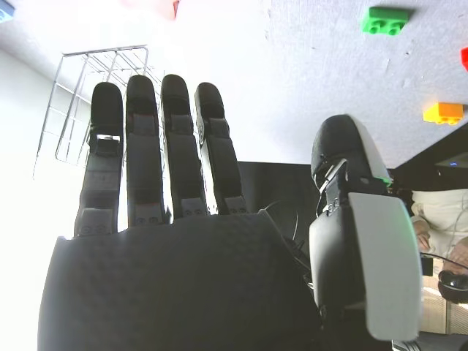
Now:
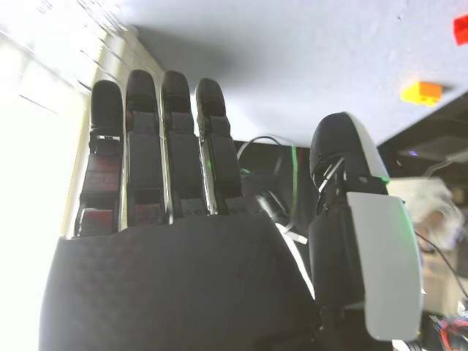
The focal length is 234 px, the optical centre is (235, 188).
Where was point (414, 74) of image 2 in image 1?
[432, 97]
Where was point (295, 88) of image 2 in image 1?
[317, 115]
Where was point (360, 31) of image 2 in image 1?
[372, 66]
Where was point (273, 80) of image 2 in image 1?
[296, 110]
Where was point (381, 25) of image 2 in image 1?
[391, 60]
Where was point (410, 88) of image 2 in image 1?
[430, 110]
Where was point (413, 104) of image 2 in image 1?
[435, 123]
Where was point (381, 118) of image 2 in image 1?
[405, 137]
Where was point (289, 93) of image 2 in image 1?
[312, 119]
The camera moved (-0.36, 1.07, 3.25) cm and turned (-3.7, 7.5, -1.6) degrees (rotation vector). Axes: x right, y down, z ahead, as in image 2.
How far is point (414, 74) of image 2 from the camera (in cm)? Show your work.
Match in image 1: (432, 97)
Lens distortion: too large to triangulate
Depth by eye ≈ 26.9 cm
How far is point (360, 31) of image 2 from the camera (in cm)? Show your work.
Match in image 1: (372, 66)
Lens distortion: too large to triangulate
Depth by eye ≈ 22.4 cm
